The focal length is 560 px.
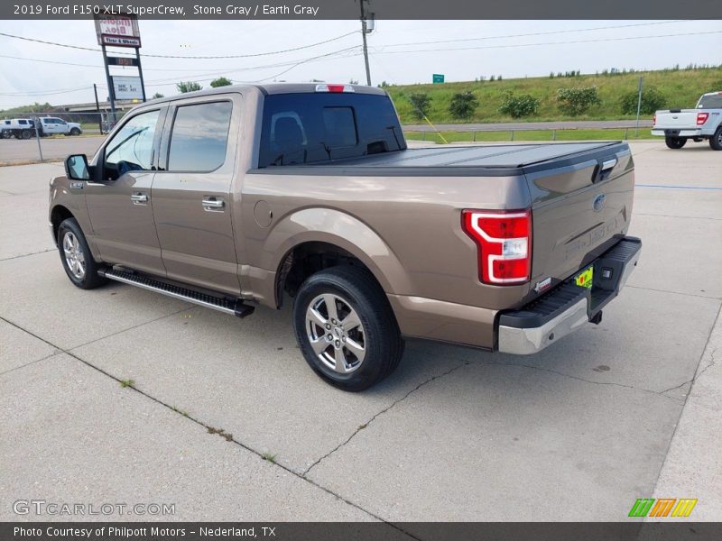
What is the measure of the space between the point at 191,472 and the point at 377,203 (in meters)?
1.68

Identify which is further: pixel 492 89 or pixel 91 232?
pixel 492 89

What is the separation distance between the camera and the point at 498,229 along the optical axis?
2.60m

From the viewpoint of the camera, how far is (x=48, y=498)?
105 inches

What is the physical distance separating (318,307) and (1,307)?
12.1 ft

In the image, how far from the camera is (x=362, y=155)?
4.50 m

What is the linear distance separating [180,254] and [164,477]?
198 cm

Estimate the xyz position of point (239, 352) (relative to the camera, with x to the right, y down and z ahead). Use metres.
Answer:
(-0.91, 0.61, 4.22)

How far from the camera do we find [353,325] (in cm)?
335

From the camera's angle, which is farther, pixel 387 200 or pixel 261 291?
pixel 261 291

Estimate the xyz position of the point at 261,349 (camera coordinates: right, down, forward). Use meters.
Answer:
(-0.76, 0.60, 4.26)

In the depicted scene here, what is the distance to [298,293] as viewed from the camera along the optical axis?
3.64 metres

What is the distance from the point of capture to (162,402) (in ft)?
11.5

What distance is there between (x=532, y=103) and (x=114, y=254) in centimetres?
4914

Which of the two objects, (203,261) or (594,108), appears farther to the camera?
(594,108)

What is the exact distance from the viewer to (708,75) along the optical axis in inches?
1960

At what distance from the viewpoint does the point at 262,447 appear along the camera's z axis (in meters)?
3.02

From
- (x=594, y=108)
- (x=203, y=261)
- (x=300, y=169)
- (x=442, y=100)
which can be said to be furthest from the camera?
(x=442, y=100)

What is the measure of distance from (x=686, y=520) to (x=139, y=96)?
133 feet

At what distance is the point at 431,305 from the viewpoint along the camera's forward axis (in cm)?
295

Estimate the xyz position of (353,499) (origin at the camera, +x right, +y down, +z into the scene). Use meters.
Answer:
(-0.04, 1.06, 2.59)

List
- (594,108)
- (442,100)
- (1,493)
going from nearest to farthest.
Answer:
(1,493) → (594,108) → (442,100)

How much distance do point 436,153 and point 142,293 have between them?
10.8 ft
